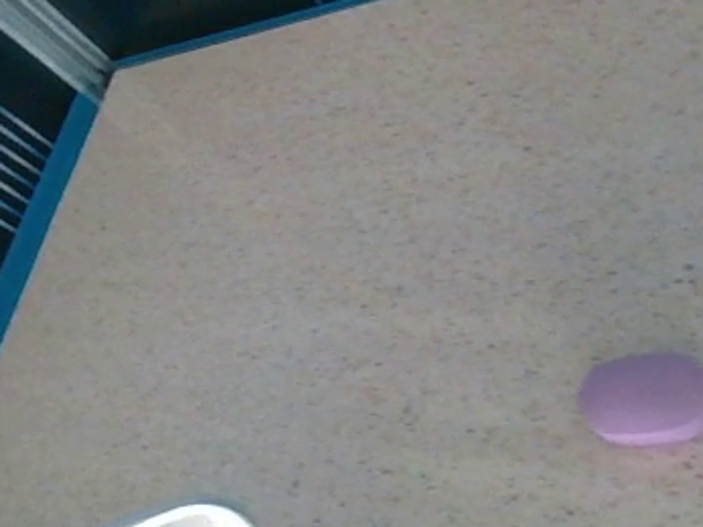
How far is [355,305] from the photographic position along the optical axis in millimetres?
540

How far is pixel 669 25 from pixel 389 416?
294 mm

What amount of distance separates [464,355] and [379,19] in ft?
1.055

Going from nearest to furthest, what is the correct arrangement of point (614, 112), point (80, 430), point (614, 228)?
1. point (614, 228)
2. point (614, 112)
3. point (80, 430)

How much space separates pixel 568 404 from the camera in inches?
17.06

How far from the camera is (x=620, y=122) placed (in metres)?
0.503

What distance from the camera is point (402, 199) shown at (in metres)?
0.562

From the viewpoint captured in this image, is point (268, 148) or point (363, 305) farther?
point (268, 148)

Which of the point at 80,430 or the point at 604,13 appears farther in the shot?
the point at 80,430

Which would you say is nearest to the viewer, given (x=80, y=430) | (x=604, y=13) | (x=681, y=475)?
(x=681, y=475)

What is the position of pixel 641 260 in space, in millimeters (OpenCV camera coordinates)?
(156, -1, 453)

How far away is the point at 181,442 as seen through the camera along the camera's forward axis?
1.837 feet

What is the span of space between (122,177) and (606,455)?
0.532 meters

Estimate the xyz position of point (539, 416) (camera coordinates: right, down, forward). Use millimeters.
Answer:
(100, 83, 438)

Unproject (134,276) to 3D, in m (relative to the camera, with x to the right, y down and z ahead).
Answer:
(-0.191, 0.011, 0.682)

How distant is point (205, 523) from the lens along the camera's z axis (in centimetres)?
14.3

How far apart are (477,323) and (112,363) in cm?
31.8

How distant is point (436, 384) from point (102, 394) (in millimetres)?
298

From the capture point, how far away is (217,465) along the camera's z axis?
0.533 meters

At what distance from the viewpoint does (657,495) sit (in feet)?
1.279

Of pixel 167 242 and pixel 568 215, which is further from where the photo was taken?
pixel 167 242

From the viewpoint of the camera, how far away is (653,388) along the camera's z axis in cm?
39.0

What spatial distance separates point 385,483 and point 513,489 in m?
0.076
